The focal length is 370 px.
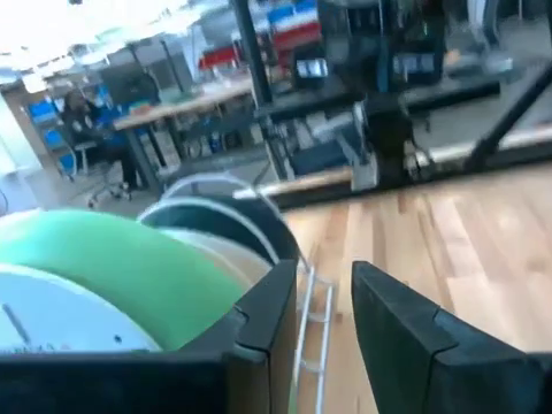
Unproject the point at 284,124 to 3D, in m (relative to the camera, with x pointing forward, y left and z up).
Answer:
(1.143, -0.027, 0.252)

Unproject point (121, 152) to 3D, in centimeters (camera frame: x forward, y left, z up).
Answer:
(372.1, 152.0, 53.8)

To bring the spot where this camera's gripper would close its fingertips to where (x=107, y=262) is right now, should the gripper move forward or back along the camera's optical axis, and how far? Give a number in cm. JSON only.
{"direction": "forward", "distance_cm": 9.9}

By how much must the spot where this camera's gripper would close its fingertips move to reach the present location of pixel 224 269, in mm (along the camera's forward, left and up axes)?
(138, 48, -21)

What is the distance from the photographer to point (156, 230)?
236 mm

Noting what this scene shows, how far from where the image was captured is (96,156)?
3.815 metres

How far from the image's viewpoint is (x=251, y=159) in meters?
3.431

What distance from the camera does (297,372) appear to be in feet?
1.226

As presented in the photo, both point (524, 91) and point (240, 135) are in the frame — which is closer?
point (524, 91)

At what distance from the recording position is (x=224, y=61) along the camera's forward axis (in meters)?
3.562

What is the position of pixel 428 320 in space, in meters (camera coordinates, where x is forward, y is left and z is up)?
(0.067, -0.028, -0.021)

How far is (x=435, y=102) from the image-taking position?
42.09 inches

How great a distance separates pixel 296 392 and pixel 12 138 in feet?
15.184

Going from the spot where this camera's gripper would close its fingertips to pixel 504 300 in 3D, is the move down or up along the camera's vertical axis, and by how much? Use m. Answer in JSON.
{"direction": "down", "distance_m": 0.077}

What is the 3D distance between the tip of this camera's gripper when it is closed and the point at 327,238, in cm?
50.3

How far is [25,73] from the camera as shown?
4037 millimetres

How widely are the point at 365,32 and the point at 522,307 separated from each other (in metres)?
0.350

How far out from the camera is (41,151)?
416.3 cm

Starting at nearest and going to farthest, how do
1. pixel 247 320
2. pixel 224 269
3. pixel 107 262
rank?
1. pixel 247 320
2. pixel 107 262
3. pixel 224 269

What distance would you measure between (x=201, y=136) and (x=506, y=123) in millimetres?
2816

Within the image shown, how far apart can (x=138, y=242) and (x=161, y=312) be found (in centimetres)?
4.4

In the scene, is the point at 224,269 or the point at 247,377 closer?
the point at 247,377

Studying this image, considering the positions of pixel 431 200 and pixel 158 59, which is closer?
pixel 431 200

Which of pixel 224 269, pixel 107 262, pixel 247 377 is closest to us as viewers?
pixel 247 377

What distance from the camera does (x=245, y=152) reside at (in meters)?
3.421

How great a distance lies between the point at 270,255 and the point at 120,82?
11.455ft

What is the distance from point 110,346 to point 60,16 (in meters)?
4.811
